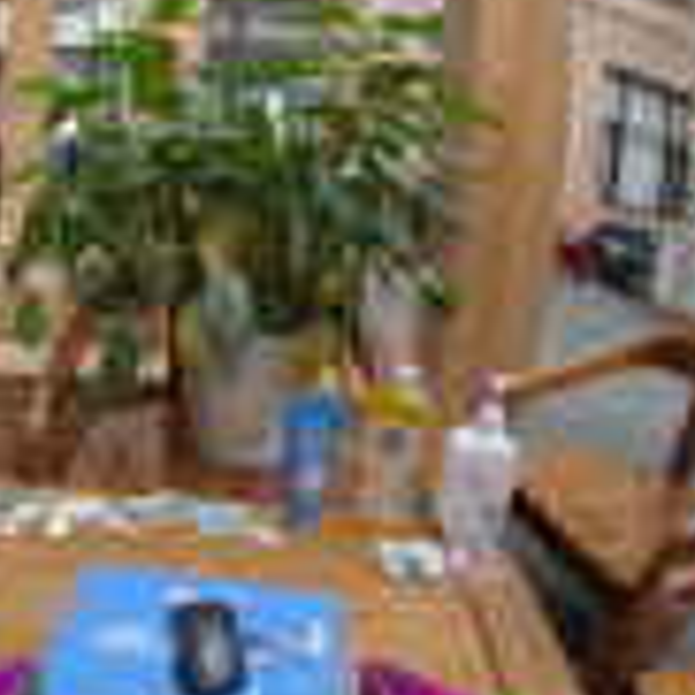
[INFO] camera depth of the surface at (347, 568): 27.6 inches
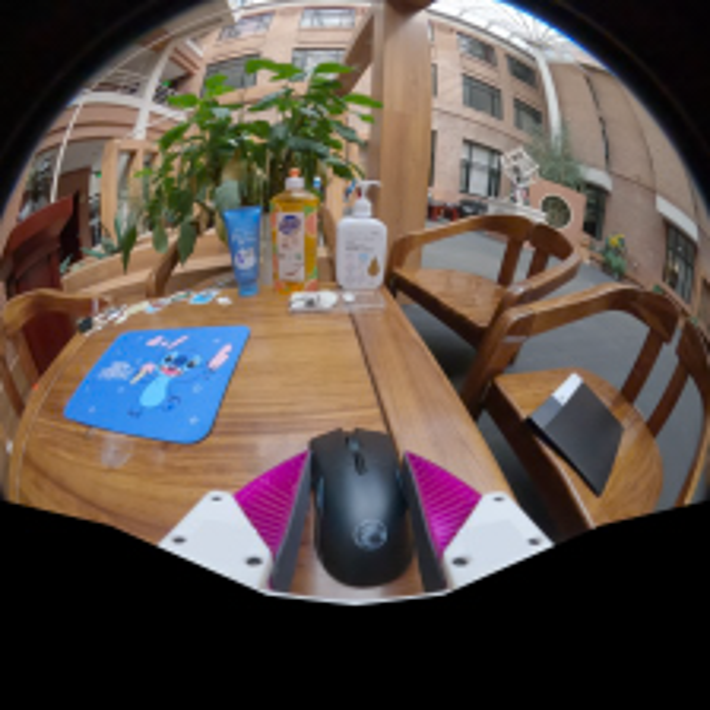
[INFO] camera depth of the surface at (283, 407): 10.0 inches
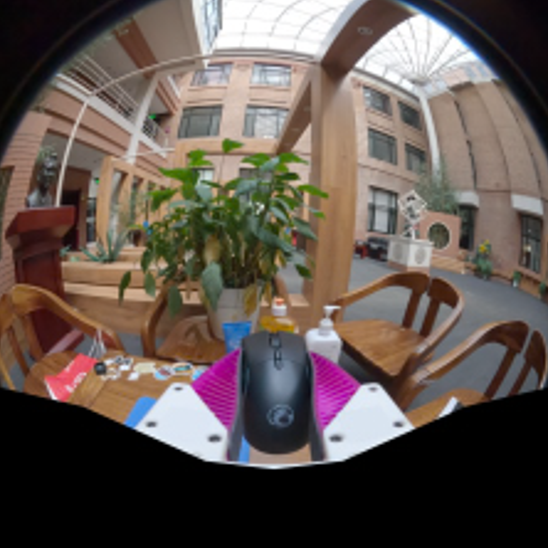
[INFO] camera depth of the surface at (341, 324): 47.3 inches
